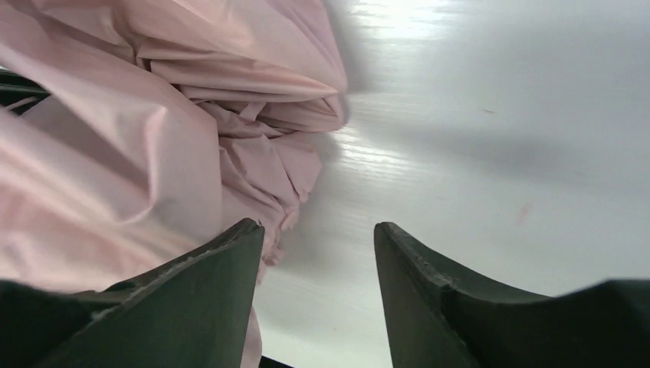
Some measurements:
Along the camera's viewing axis, the spot at (437, 64) is 19 centimeters out.
The estimated distance from the spot at (100, 268) to the spot at (182, 171) is 5 centimeters.
From where the picture was taken, the spot at (98, 118) is about 12 centimeters away.
The segment joining the spot at (132, 54) and the spot at (437, 64) has a length of 16 centimeters.
The distance between the lens and the spot at (182, 171) is 13 centimeters.
The estimated distance from the spot at (98, 118) to the spot at (114, 172) is 2 centimeters.
From the camera's viewpoint, the closer of the spot at (132, 54) and the spot at (114, 172) is the spot at (114, 172).
The scene depth at the spot at (100, 268) is 13 centimeters.
